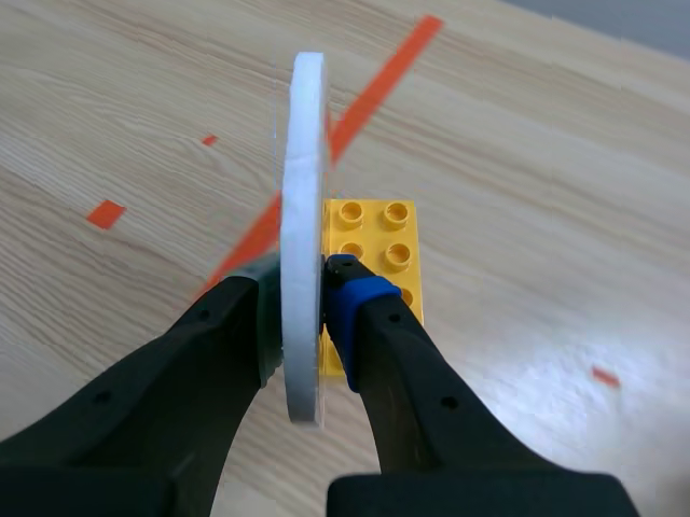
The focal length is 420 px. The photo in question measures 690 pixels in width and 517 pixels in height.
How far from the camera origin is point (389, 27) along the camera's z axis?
39.5 cm

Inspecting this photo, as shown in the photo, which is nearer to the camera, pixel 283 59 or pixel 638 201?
pixel 638 201

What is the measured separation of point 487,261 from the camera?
0.273 metres

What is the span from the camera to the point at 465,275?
268 mm

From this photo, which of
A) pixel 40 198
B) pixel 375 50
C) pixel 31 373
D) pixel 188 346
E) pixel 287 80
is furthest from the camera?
pixel 375 50

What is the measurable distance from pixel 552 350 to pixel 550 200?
11.2cm

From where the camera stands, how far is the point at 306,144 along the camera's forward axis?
0.087m

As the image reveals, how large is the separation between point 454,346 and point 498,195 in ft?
0.392

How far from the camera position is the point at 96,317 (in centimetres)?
24.6

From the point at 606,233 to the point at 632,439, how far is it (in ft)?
0.438

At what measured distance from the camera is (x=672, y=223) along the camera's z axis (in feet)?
0.959

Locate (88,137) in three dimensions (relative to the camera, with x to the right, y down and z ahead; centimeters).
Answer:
(-19.9, -9.1, 31.6)

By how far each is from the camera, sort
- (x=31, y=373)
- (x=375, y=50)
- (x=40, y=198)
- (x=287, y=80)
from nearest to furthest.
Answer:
(x=31, y=373) → (x=40, y=198) → (x=287, y=80) → (x=375, y=50)

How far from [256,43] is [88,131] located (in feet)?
0.529

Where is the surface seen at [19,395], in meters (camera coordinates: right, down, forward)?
(-0.178, 0.075, 0.223)

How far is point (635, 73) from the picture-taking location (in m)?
0.373

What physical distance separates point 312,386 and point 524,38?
420 mm

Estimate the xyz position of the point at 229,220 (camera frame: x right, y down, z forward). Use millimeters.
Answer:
(-82, -25, 283)

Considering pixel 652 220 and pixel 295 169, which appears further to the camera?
pixel 652 220

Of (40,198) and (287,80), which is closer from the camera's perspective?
(40,198)

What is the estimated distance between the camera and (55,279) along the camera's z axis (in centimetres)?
25.7

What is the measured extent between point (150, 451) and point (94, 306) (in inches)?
8.74

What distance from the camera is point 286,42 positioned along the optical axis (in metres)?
0.379
